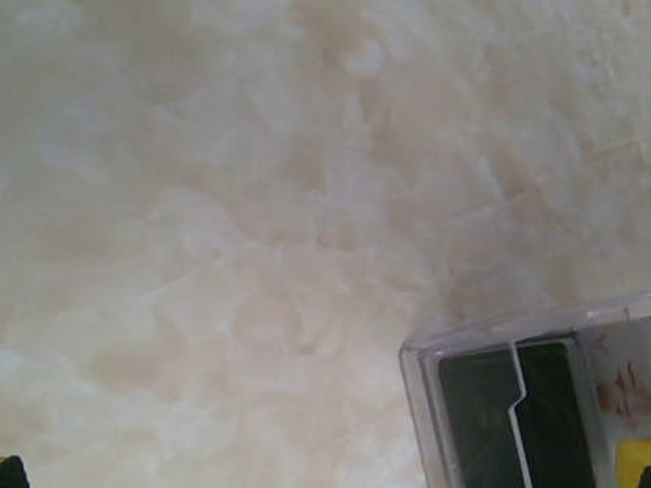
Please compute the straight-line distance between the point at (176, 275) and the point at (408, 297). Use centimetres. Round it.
11
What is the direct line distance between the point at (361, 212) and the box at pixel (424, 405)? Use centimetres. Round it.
9
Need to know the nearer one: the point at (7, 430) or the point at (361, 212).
point at (7, 430)
